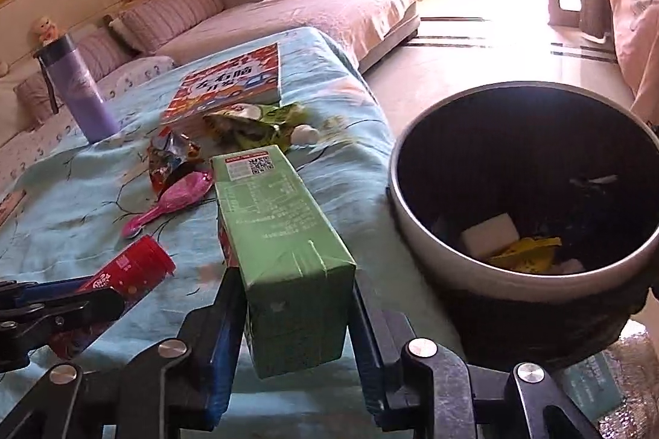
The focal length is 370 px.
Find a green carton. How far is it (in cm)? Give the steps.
Position in the image: (292, 259)
Edges: (240, 268), (341, 241)
Size in the image = √((341 - 240)² + (268 - 241)²) = 105 px
Real size ≈ 3.0 cm
Depth = focal length · real size / size in the image = 370 · 3.0 / 105 = 10.6 cm
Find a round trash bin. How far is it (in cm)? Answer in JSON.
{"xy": [581, 172], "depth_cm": 23.6}
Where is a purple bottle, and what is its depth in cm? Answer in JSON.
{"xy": [61, 63], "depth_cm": 47.9}
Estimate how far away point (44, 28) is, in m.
1.862
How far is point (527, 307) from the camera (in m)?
0.145
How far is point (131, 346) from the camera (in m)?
0.214
